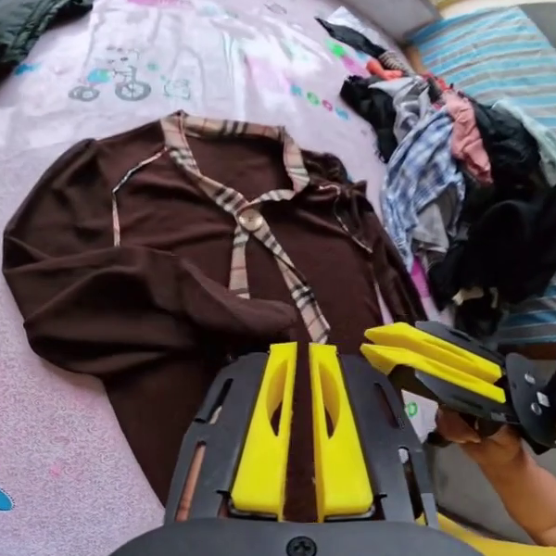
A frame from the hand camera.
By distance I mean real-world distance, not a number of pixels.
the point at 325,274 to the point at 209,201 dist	239 mm.
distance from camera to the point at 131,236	315 mm.
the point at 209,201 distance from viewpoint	386 mm.
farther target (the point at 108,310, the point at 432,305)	The point at 432,305.
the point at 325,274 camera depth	484 mm.
